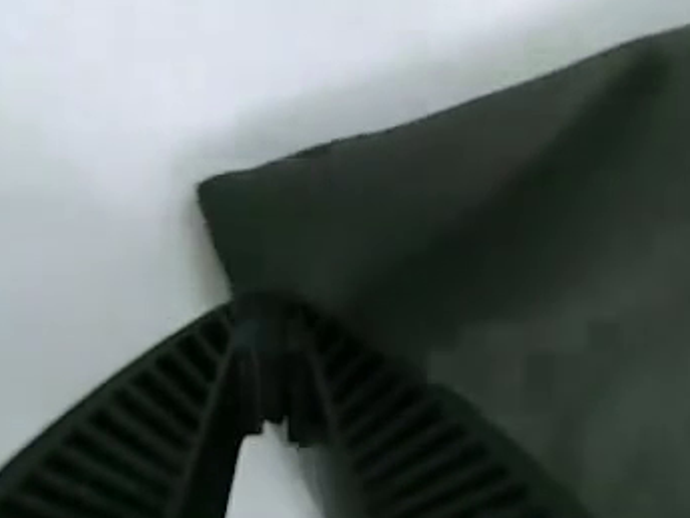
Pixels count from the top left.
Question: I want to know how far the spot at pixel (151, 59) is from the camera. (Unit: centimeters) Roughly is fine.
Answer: Around 13 cm.

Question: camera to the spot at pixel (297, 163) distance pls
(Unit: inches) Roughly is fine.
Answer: 5 in, roughly.

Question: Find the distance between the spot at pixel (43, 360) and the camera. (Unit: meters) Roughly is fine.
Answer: It's about 0.15 m away.

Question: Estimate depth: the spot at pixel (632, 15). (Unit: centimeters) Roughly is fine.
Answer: It's roughly 13 cm from the lens.

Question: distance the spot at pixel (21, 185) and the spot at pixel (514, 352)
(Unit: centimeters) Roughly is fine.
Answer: Around 8 cm, point to point.

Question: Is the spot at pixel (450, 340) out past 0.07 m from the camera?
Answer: yes

